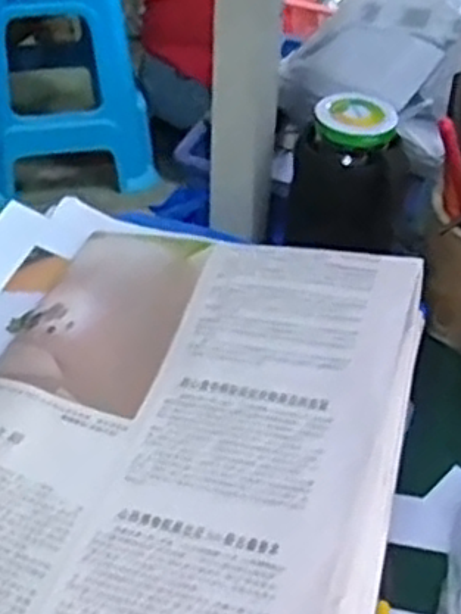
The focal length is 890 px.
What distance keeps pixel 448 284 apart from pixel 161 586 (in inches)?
12.54

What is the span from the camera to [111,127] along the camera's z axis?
6.255 ft

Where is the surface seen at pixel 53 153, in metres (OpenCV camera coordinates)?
(-0.361, -0.315, 1.887)

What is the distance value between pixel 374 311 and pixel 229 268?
0.083 metres

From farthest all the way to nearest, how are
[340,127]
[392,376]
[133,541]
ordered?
[340,127]
[392,376]
[133,541]

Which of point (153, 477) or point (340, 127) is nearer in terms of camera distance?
point (153, 477)

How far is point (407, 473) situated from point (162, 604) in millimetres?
215

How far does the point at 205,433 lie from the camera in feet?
1.352

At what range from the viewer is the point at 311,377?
16.54 inches

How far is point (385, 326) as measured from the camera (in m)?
0.429

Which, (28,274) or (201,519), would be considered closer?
(201,519)

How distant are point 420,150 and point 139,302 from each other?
250 mm

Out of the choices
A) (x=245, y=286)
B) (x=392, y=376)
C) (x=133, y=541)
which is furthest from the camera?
(x=245, y=286)

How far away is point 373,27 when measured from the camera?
64.8 cm

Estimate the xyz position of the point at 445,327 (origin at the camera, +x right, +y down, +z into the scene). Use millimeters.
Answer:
(150, 14, 611)

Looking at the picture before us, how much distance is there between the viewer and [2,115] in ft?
5.922

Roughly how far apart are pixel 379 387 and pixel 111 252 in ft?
0.569

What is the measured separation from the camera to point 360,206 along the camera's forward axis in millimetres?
514

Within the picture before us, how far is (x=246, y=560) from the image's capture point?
1.191 feet

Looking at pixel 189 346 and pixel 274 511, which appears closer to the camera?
pixel 274 511

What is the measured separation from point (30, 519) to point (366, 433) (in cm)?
14.9

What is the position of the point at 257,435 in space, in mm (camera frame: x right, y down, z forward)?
(12, 59, 407)

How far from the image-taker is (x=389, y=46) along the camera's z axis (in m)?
0.638
